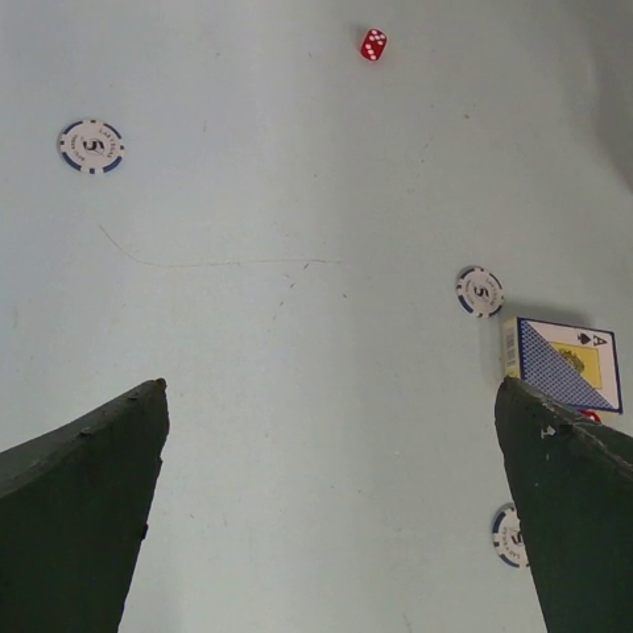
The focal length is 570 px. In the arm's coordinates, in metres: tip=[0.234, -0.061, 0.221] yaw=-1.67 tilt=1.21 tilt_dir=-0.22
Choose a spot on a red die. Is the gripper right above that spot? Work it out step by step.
Red die: pixel (371, 49)
Spot straight below the gripper: (228, 458)
Gap right in the image ~ 0.098 m
Gap up in the image ~ 0.332 m
Image right, in the arm's axes = (cos(yaw), sin(yaw)) = (cos(-1.67), sin(-1.67)) = (-0.099, -0.995)
Image up, in the arm's axes = (-sin(yaw), cos(yaw)) = (0.995, -0.099)
Move = gap right * image right + gap up * image up = 0.098 * (-0.099, -0.995) + 0.332 * (0.995, -0.099) = (0.321, -0.130) m
Goal = tip + move = (0.234, -0.061) + (0.321, -0.130) = (0.555, -0.191) m
Length of the move = sqrt(0.321**2 + (-0.130)**2) = 0.346 m
Lined up (within 0.02 m)? 0.346 >= 0.02, so no
